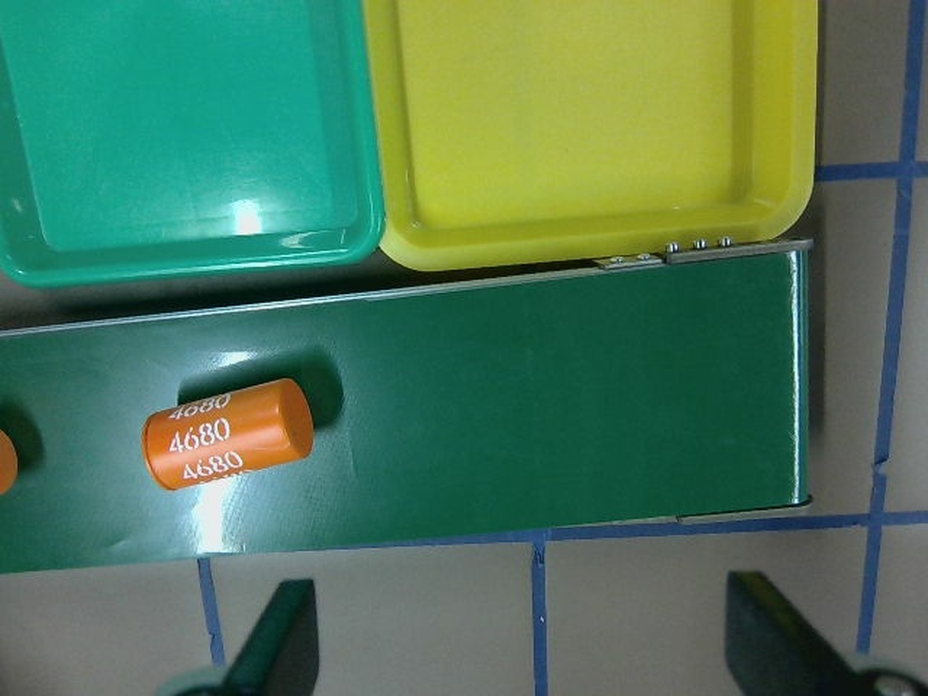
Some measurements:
the plain orange cylinder near <253, 428> left/right of gripper: left
jaw tips to the plain orange cylinder near <253, 428> forward along the tool axis (cm): 20
